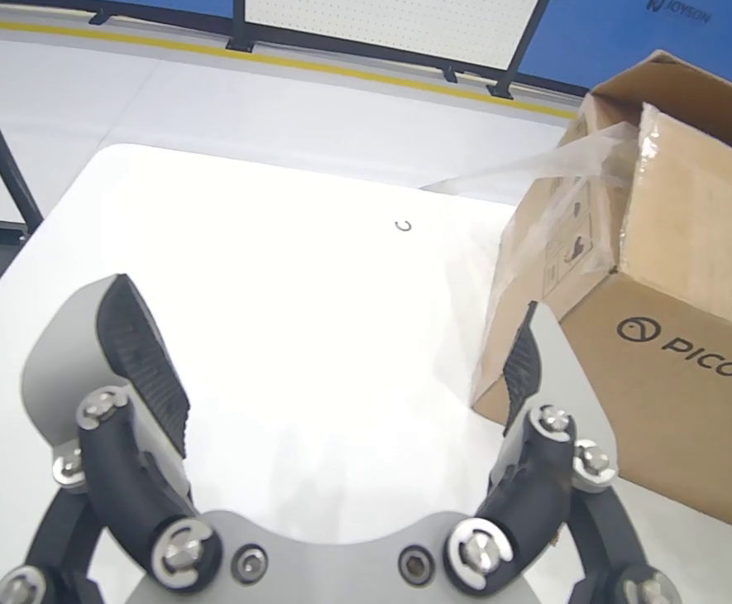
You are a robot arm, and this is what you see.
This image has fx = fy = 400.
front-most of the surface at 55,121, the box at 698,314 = the box at 698,314
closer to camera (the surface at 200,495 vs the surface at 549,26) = the surface at 200,495
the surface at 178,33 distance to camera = 1914mm
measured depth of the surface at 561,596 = 246mm
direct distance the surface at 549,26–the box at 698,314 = 2466mm
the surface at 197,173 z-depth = 402mm
